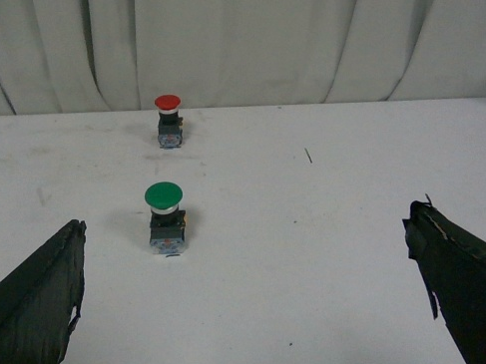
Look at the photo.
The green-capped button at (166, 218) sits on which side of the fingers, left or right?
Looks like left.
Would moving the gripper 7 inches in its pointing direction leave it still before the green-capped button at (166, 218)? Yes or no?
Yes
